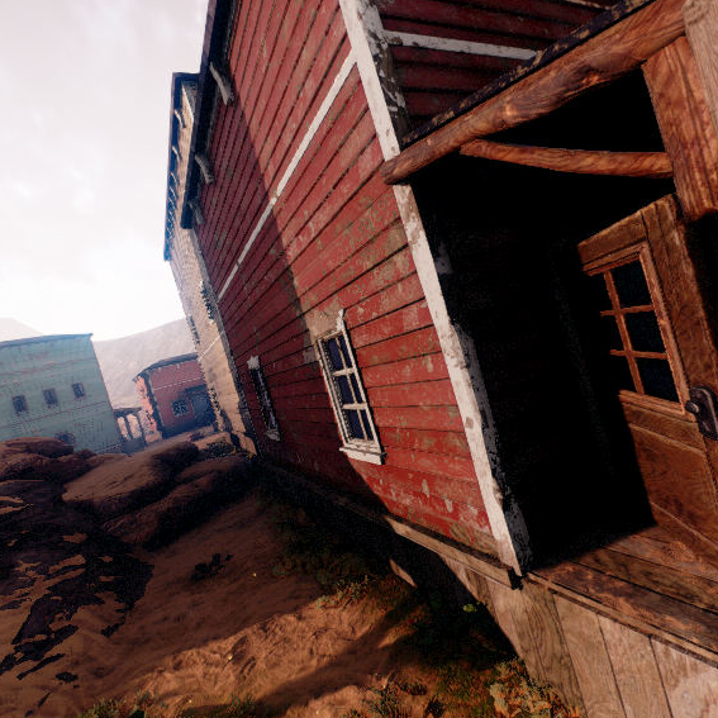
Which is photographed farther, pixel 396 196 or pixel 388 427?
pixel 388 427

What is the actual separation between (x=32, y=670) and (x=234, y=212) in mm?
6615

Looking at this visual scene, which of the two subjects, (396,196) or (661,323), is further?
(396,196)

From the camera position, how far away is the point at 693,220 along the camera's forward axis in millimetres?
1475

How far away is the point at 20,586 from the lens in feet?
19.8

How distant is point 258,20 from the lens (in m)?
4.24

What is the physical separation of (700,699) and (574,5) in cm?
573

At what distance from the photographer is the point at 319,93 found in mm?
3606

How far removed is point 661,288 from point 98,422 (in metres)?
41.4

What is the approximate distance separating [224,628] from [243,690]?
1.27m

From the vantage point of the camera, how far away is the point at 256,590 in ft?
19.1

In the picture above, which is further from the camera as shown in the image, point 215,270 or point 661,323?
point 215,270

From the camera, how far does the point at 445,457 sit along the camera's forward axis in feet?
11.2

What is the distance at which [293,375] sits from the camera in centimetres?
633

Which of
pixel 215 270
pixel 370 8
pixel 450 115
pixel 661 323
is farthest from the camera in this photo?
pixel 215 270

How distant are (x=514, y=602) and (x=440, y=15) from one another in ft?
15.2

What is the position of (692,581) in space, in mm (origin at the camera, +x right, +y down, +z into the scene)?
(1990, 1336, 2431)

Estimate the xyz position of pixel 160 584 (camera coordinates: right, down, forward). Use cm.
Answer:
(-342, 387, 691)

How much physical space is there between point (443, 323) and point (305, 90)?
8.68 ft

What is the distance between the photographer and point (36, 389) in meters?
32.5

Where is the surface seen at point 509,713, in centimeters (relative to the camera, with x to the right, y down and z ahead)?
(110, 261, 297)

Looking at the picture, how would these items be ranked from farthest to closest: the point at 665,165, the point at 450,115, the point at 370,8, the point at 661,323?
the point at 370,8
the point at 450,115
the point at 661,323
the point at 665,165

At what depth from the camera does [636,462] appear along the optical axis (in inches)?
122
